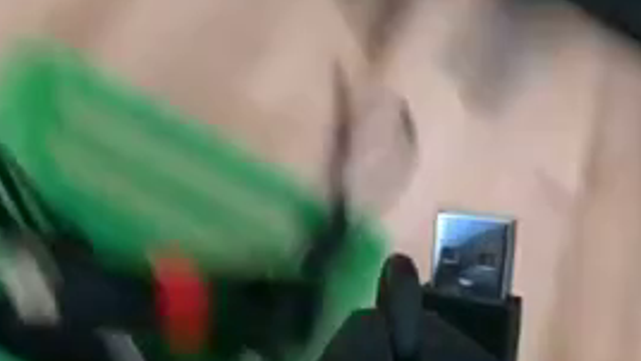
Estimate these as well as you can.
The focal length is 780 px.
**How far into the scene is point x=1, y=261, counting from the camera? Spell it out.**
Twenty-three centimetres

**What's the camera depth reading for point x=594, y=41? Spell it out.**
Fifty-two centimetres

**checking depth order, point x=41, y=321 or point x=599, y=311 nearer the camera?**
Point x=41, y=321

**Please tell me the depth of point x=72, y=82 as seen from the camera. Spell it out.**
Twenty-eight centimetres

